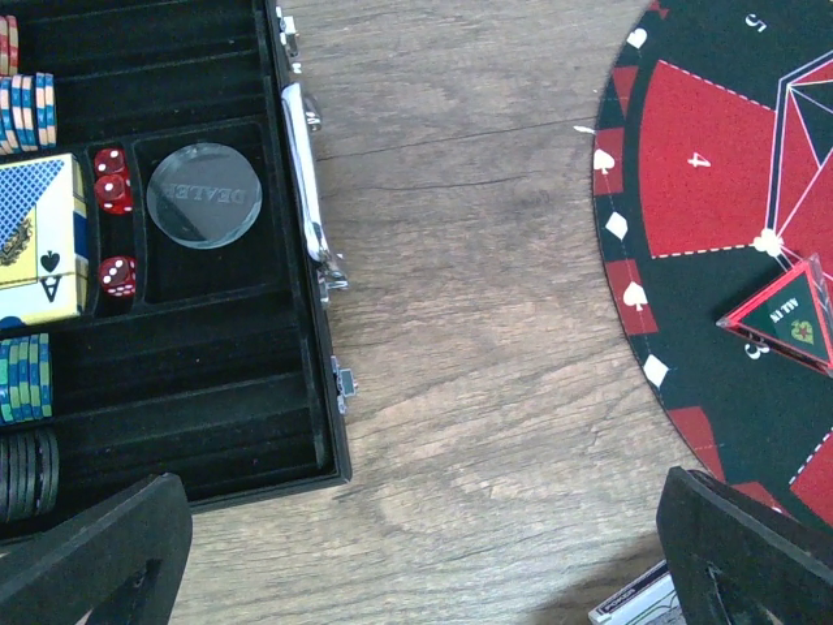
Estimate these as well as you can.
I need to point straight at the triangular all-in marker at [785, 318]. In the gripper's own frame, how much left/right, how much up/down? 7.8 in to the right and 1.8 in down.
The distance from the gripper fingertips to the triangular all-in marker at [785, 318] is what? 10.6 in.
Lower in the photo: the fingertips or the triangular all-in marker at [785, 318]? The fingertips.
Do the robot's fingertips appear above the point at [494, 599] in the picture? Yes.
